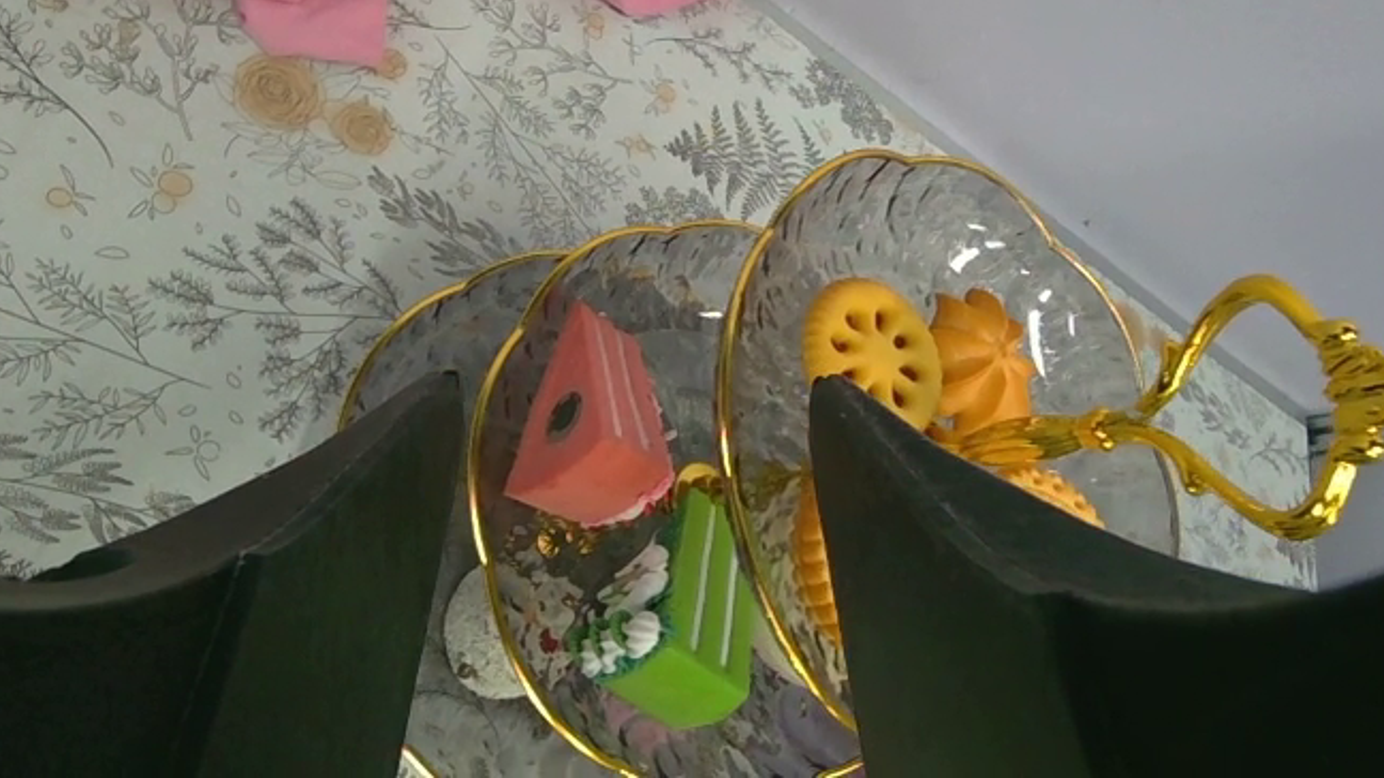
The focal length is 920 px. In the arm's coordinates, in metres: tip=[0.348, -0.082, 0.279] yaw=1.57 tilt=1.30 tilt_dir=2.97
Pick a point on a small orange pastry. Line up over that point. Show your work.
Small orange pastry: at (863, 340)
Going straight down, the gripper lands at: (298, 541)
Error right in the image: about 0.091 m
Error up in the image: about 0.035 m
Image right, in the arm's axes = (cos(yaw), sin(yaw)) = (cos(1.57), sin(1.57)) = (0.001, 1.000)
Image up, in the arm's axes = (-sin(yaw), cos(yaw)) = (-1.000, 0.001)
Move = error right * image right + error up * image up = 0.091 * (0.001, 1.000) + 0.035 * (-1.000, 0.001) = (-0.035, 0.091) m
Goal = tip + move = (0.348, -0.082) + (-0.035, 0.091) = (0.313, 0.009) m
Distance to move = sqrt((-0.035)^2 + 0.091^2) = 0.097 m
Lined up to begin with (within 0.02 m)? 0.097 >= 0.02, so no
